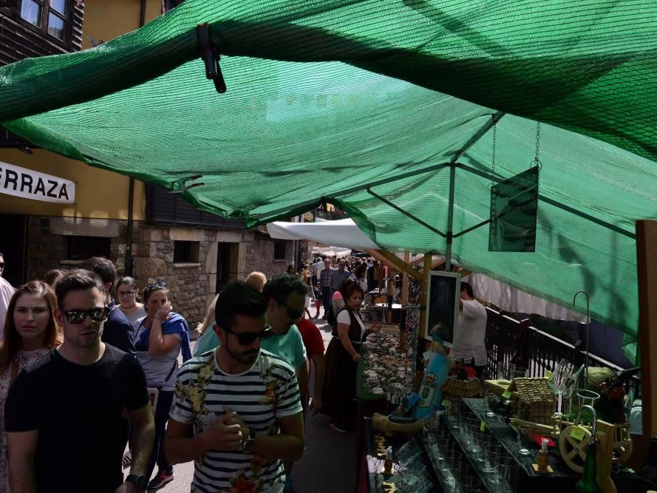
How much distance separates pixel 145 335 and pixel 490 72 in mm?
3884

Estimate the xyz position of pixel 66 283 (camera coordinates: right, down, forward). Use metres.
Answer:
(-1.15, 0.16, 2.38)

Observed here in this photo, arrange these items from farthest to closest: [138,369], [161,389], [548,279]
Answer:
[548,279] > [161,389] > [138,369]

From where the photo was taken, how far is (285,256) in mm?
21915

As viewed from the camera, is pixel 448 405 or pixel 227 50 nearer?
pixel 227 50

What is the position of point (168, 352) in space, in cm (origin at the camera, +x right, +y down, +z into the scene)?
(-131, 87, 441)

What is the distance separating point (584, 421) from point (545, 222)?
2828 mm

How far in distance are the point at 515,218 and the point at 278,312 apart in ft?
5.29

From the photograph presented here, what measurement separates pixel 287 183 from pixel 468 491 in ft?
8.94

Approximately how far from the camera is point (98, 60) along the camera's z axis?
4.65 ft

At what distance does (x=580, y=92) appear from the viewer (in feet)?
4.40

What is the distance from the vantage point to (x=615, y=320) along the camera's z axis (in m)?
5.18

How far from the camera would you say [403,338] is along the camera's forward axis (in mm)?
8191

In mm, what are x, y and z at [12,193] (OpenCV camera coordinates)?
(-4145, -697, 7142)

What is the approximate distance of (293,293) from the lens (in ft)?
10.9

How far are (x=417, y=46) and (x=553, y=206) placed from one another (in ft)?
12.3

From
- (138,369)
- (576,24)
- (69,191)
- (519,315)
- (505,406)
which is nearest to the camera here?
(576,24)

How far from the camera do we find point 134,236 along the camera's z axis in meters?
11.4

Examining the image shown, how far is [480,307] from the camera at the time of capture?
6.67m

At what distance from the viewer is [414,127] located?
2846mm

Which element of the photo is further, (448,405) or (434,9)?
(448,405)

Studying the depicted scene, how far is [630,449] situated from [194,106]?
2.38 metres

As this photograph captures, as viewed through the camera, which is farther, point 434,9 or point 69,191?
point 69,191
